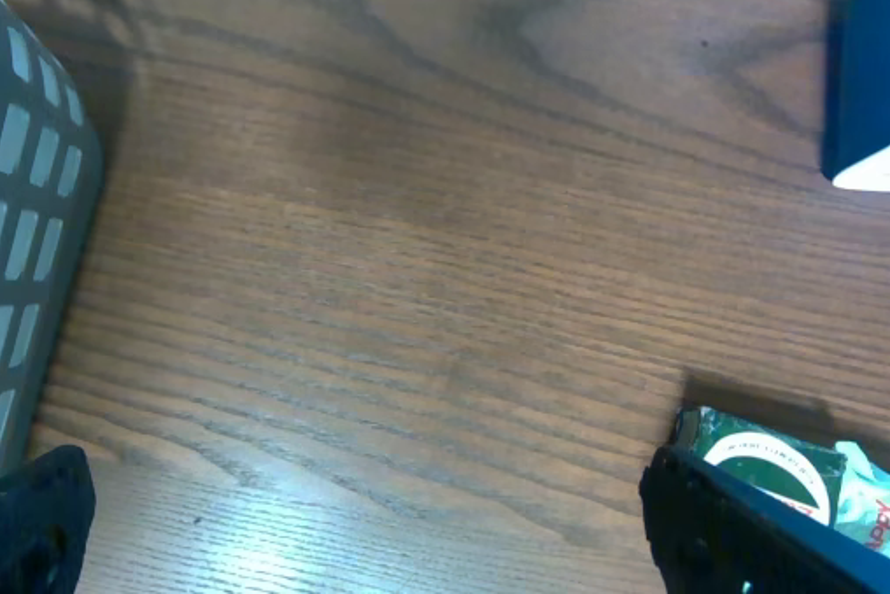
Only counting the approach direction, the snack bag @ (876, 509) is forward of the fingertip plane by 10 cm.
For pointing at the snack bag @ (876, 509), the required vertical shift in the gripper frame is down.
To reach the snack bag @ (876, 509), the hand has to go right.
